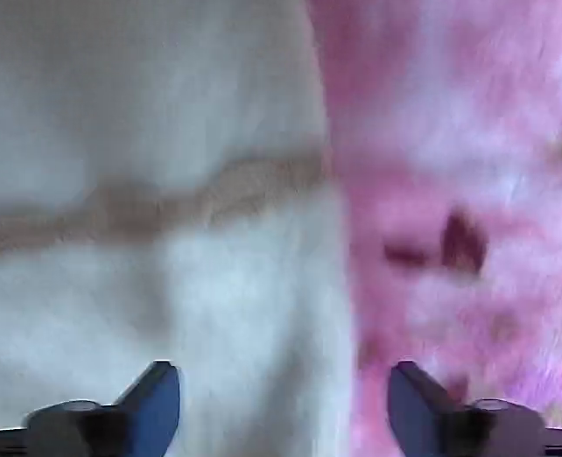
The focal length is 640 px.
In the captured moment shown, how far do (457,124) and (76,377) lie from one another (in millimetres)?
148

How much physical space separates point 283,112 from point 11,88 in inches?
3.95

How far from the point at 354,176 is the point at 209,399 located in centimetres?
8.3

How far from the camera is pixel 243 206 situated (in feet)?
0.671

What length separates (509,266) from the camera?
196 millimetres

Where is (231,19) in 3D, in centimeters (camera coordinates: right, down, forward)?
(-1.7, -7.3, 22.0)

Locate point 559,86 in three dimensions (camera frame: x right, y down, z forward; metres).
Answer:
(0.094, -0.048, 0.203)

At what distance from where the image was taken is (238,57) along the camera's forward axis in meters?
0.216

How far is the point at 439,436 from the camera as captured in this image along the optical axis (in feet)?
0.323

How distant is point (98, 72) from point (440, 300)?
139 millimetres

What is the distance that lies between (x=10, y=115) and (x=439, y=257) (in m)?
0.156

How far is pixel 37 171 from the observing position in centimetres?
21.4

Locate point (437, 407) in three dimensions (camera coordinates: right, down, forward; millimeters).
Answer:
(26, 30, 103)

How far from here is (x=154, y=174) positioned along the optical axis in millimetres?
210

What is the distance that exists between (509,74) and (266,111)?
0.083m

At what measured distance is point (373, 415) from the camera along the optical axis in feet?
0.631

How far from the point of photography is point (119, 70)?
21.9 centimetres

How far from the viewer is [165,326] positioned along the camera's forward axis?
0.658 ft
